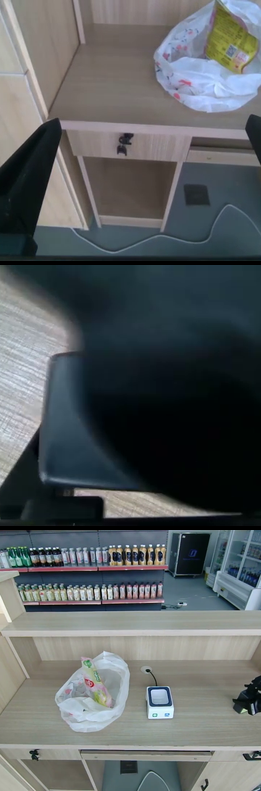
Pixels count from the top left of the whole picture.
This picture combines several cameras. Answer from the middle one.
Which is the closer of the two, the surface at (148,511) or the surface at (22,325)?
[A] the surface at (22,325) [B] the surface at (148,511)
[B] the surface at (148,511)
Which one is more distant from the lens: the surface at (12,308) or the surface at (116,505)?
[A] the surface at (116,505) [B] the surface at (12,308)
[B] the surface at (12,308)
Q: distance between the surface at (70,337) and the surface at (148,511)?
[A] 5.1 in [B] 0.7 in [C] 2.6 in [D] 1.3 in
[A] 5.1 in
How far off is the surface at (33,336) from whoever took this picture?
[A] 3.8 in [B] 1.2 in [C] 2.1 in [D] 6.7 in
[D] 6.7 in
